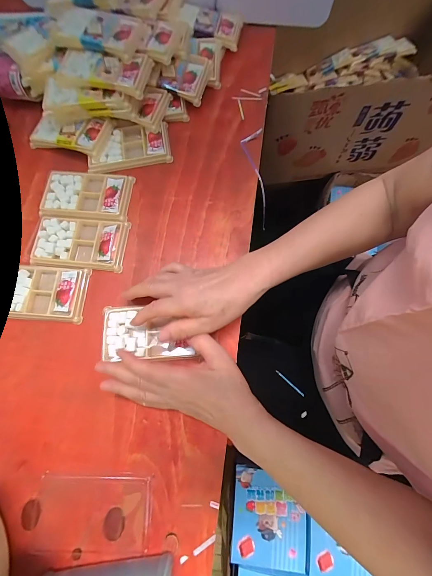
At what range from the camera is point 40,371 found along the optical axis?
0.343 metres

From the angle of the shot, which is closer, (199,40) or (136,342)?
(136,342)

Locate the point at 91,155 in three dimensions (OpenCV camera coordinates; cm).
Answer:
(-19.8, -21.2, 41.0)

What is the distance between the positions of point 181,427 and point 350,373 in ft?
0.691

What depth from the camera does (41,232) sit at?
0.383 metres

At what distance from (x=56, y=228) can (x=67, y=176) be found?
91 millimetres

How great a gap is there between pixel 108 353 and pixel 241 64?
0.540m

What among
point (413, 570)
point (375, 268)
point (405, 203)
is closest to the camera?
point (413, 570)

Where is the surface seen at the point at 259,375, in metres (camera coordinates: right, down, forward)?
(0.078, 0.158, 0.464)

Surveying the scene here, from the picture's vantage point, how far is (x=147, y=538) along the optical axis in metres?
0.292

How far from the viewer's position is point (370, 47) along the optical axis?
0.804 metres

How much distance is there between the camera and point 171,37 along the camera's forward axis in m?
0.412

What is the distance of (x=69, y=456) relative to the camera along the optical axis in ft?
1.034

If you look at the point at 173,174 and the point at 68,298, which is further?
the point at 173,174

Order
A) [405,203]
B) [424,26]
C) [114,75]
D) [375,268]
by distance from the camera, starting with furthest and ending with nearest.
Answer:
[424,26] > [114,75] > [375,268] > [405,203]

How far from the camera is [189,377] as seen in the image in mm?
270

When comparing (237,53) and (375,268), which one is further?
(237,53)

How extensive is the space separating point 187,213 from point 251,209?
0.322 ft

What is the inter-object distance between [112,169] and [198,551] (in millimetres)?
521

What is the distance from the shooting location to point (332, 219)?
1.017ft

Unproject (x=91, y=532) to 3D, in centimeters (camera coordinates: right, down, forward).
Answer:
(-14.2, 28.0, 29.4)

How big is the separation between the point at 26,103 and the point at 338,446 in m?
0.772

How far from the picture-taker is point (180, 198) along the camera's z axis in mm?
404
